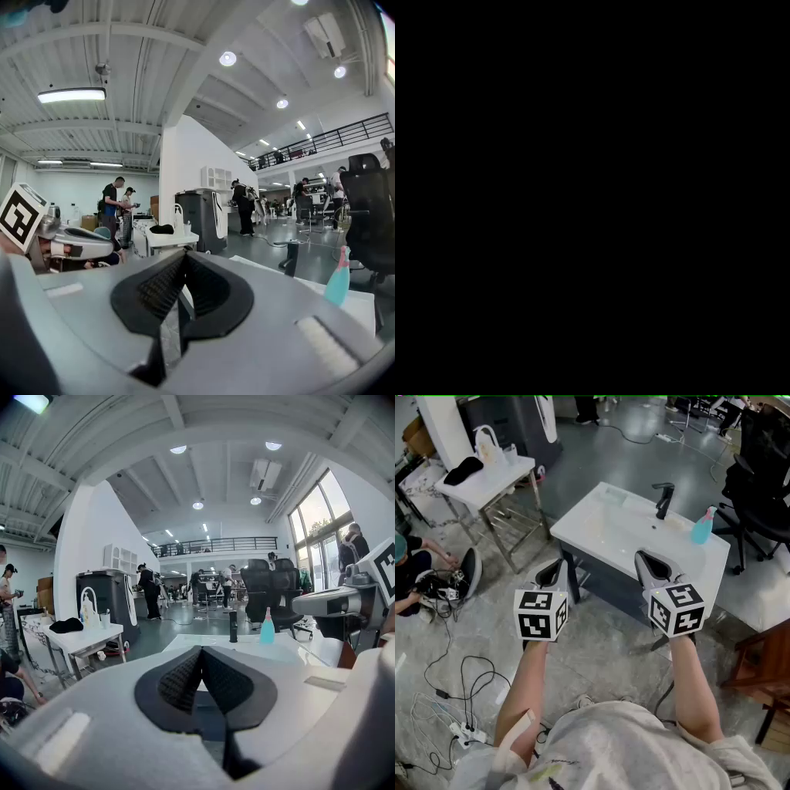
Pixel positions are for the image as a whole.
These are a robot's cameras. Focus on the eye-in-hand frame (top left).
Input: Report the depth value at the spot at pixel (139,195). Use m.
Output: Approximately 4.060 m.
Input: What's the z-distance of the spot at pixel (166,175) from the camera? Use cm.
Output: Estimated at 186.9 cm.
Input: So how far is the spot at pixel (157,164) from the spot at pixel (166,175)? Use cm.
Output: Looks like 225.2 cm.
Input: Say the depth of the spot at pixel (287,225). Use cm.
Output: I'd say 350.7 cm.
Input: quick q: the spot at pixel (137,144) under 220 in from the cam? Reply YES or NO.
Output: YES
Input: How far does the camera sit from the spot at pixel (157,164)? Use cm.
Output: It's 380.5 cm away.
